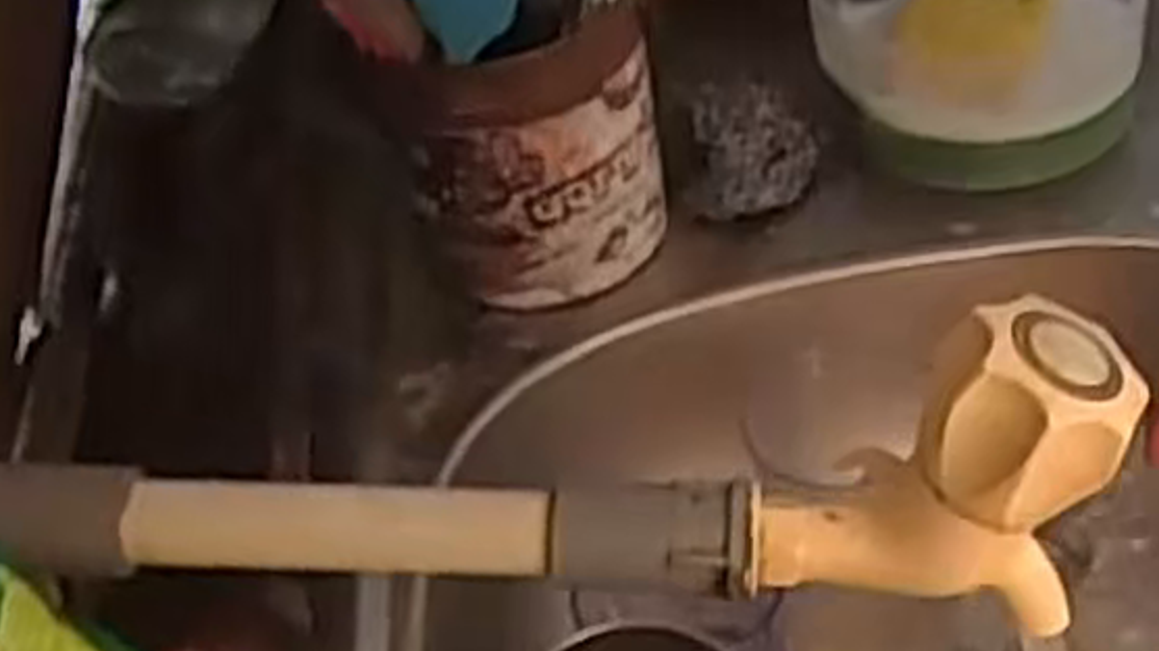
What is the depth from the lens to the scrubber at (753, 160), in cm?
71.3
